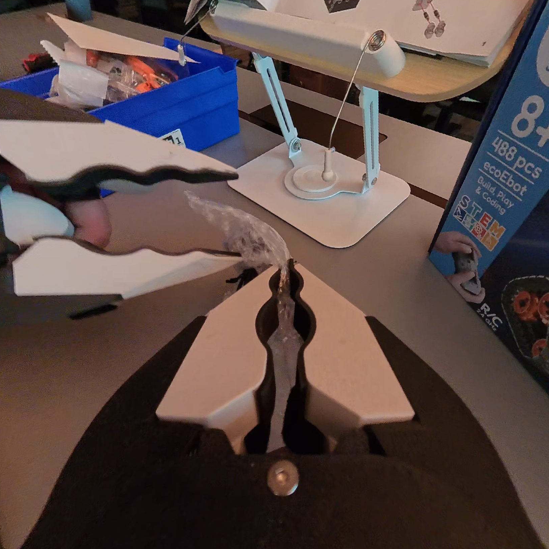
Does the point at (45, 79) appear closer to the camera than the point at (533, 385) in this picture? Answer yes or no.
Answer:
No
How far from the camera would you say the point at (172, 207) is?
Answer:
~0.387 m
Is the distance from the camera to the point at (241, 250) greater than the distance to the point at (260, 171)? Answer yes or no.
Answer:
No
